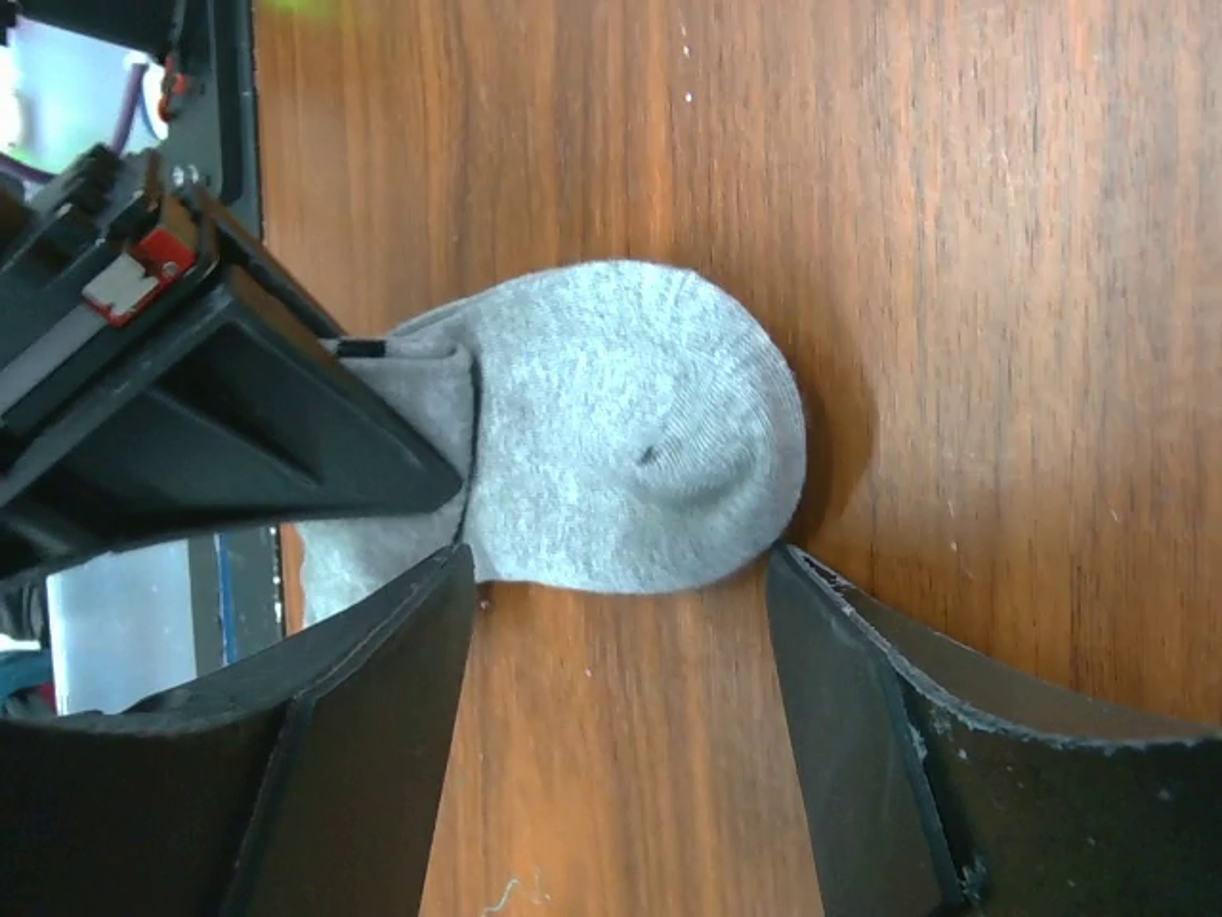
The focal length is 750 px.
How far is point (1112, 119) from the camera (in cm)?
10.8
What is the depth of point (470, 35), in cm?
21.3
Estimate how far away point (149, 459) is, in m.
0.156
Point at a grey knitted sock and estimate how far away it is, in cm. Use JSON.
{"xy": [642, 434], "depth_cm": 15.8}
